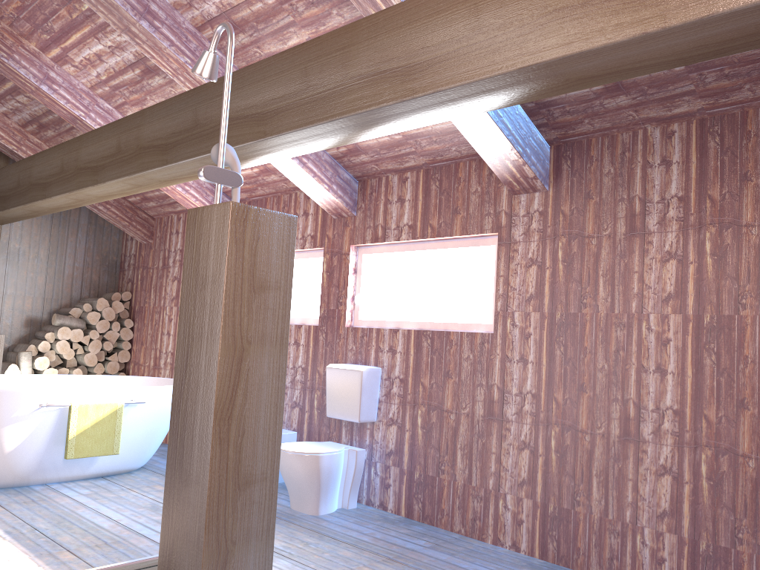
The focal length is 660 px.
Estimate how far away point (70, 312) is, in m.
6.704
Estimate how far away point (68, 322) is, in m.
6.502
